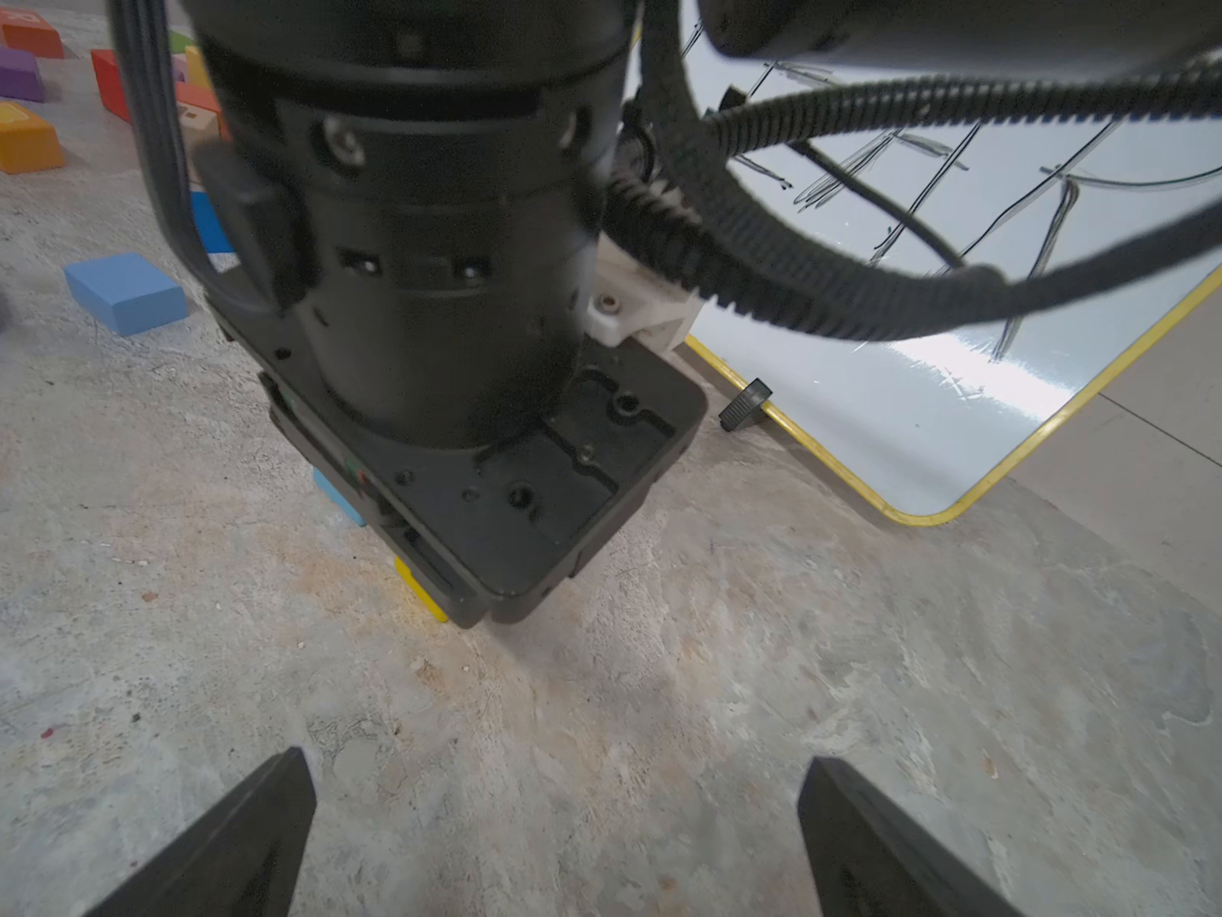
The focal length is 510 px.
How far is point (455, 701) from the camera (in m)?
0.170
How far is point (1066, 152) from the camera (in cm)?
25.7
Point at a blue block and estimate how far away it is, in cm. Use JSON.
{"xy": [124, 291], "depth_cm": 21.9}
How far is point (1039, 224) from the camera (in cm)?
26.2
